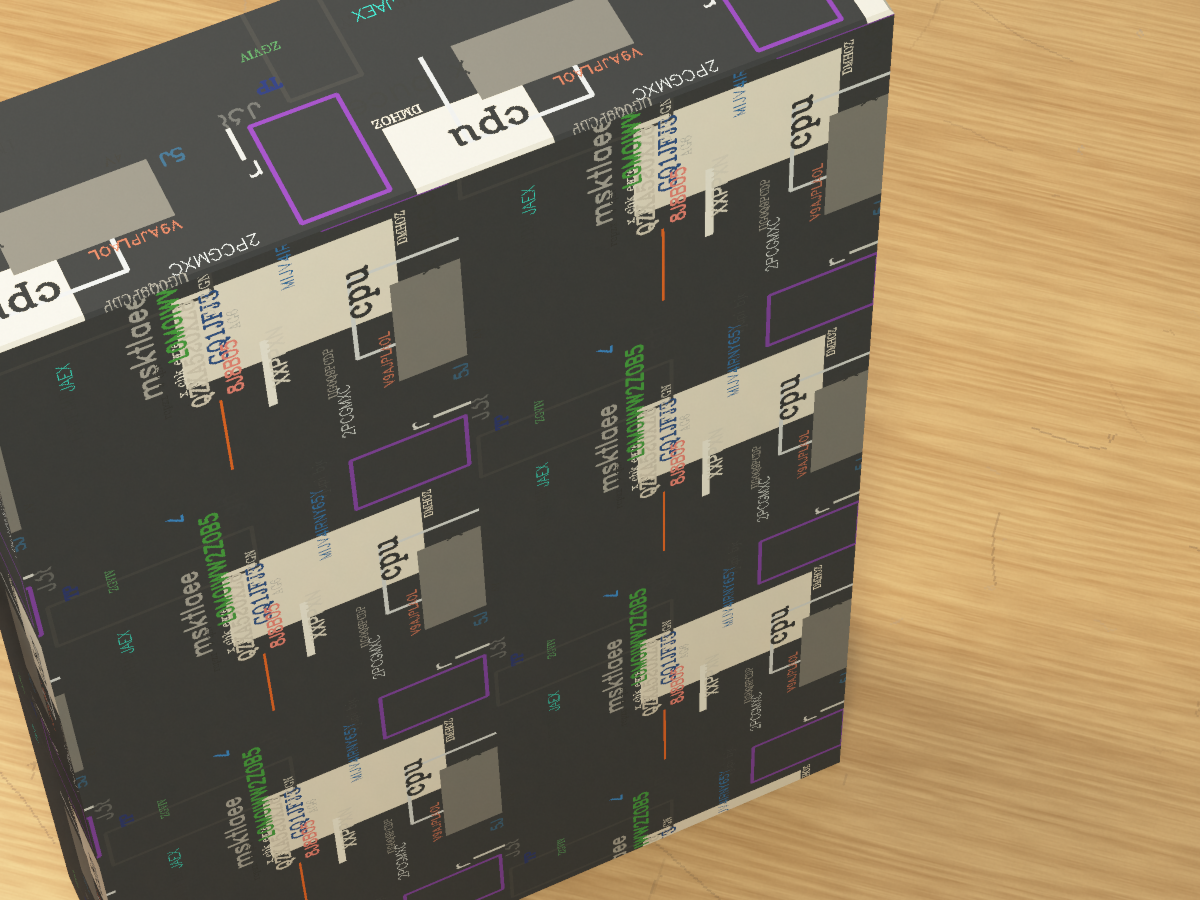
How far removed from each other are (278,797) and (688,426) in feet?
0.439

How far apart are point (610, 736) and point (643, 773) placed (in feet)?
0.087

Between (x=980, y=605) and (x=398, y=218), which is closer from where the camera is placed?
(x=398, y=218)

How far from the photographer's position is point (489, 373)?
78.3 centimetres

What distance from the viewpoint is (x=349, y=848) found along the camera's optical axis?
2.996ft

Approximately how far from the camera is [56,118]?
73.6 cm

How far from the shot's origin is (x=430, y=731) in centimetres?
88.7

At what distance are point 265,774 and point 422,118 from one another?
19.6cm

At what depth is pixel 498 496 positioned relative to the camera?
0.821 metres

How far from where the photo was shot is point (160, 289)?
0.714 metres

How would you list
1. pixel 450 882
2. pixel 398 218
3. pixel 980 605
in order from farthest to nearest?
1. pixel 980 605
2. pixel 450 882
3. pixel 398 218

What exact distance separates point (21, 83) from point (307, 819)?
0.321 m

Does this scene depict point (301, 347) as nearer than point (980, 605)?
Yes

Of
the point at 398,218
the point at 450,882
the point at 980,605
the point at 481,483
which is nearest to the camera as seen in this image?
the point at 398,218

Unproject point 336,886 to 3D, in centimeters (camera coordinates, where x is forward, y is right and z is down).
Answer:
(92.5, -6.4, 10.5)

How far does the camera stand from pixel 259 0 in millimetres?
1144

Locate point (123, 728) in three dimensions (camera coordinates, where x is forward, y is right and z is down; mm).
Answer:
(826, -103, 60)

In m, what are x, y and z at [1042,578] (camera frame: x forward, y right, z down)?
(1.026, 0.118, 0.034)

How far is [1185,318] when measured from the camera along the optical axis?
1074 millimetres

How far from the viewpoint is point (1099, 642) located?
3.329ft

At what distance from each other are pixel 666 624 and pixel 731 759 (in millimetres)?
80

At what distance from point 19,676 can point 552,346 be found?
0.170 meters
